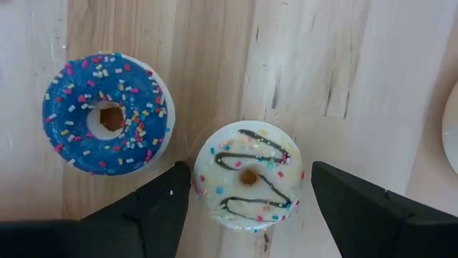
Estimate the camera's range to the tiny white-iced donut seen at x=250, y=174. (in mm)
98 millimetres
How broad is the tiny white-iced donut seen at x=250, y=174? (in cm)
4.5 centimetres
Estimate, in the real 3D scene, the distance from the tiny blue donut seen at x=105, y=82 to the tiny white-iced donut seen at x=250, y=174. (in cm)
6.7 centimetres
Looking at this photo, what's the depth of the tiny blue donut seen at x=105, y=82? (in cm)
8.6 centimetres
